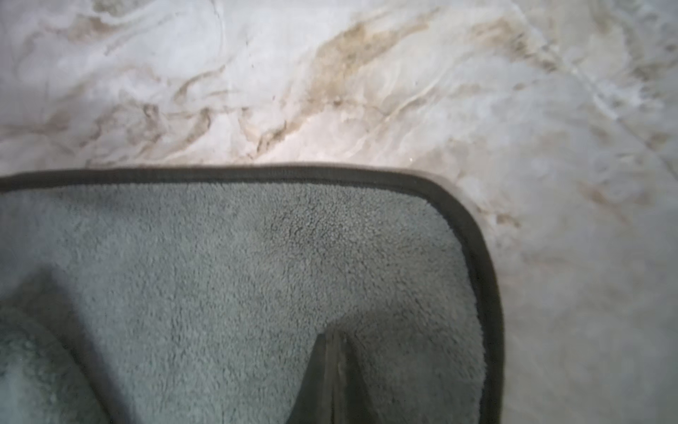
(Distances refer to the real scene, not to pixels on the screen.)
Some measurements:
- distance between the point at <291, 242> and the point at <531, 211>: 9cm
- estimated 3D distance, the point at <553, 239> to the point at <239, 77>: 15cm
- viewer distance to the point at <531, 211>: 9cm
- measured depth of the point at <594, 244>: 8cm
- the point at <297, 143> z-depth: 11cm
